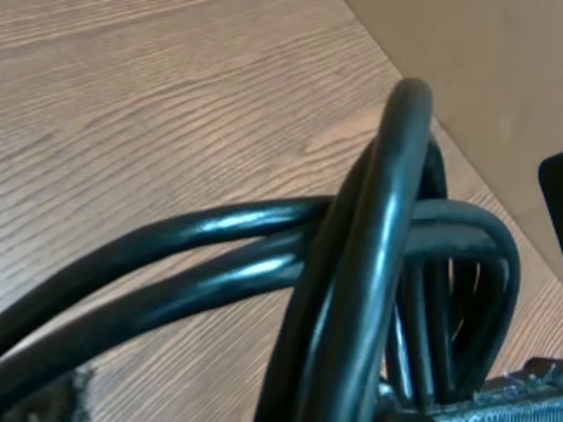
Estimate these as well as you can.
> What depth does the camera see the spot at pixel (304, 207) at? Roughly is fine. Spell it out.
eight centimetres
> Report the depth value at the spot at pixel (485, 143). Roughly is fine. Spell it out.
seventy-seven centimetres
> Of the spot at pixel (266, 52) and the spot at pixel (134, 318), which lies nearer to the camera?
the spot at pixel (134, 318)
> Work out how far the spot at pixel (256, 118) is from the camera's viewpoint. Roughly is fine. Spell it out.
sixty-one centimetres
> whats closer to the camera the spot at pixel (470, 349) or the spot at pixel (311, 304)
the spot at pixel (311, 304)
